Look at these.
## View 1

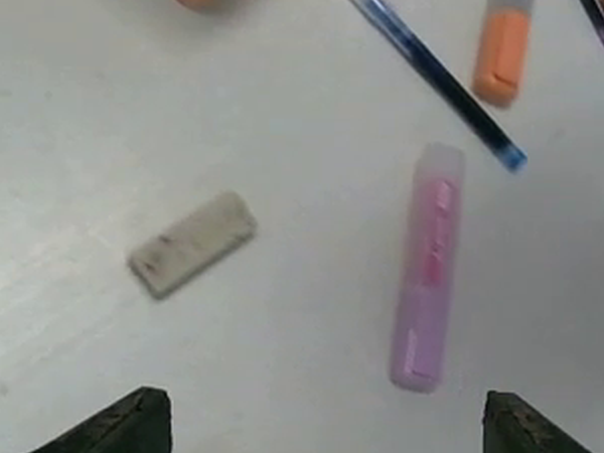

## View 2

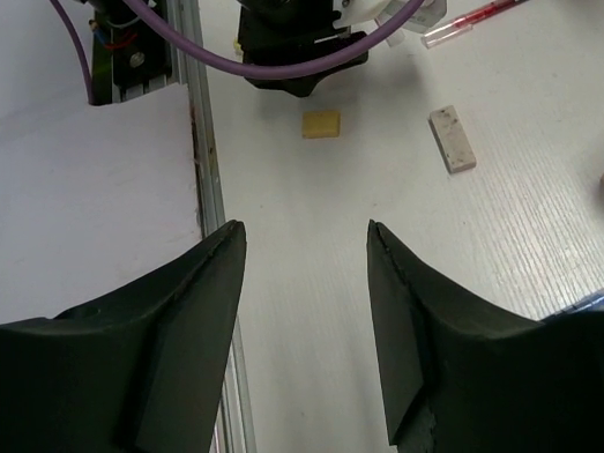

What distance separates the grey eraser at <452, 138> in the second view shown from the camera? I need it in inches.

14.3

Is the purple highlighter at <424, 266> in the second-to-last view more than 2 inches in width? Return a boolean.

False

